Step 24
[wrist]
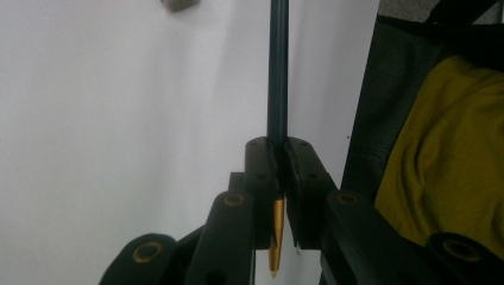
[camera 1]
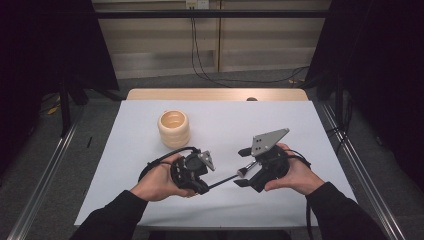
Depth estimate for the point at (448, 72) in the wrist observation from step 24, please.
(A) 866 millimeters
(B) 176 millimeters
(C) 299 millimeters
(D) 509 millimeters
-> (C) 299 millimeters
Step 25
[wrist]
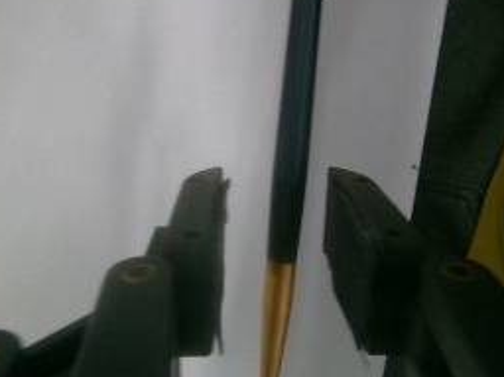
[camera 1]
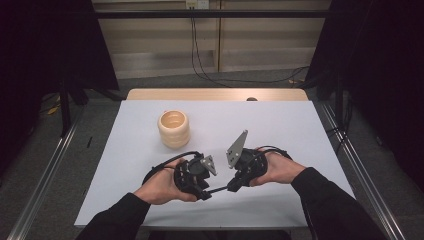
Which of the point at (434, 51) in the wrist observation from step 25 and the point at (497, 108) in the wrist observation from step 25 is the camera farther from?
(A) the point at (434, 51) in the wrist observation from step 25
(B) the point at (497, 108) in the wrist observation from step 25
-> (B) the point at (497, 108) in the wrist observation from step 25
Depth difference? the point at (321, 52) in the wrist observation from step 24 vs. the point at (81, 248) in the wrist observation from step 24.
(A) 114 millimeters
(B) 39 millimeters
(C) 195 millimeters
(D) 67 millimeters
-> (B) 39 millimeters
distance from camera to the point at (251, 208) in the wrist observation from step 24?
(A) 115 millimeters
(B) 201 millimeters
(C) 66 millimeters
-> (C) 66 millimeters
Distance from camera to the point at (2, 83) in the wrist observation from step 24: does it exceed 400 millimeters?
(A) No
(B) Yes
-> (A) No
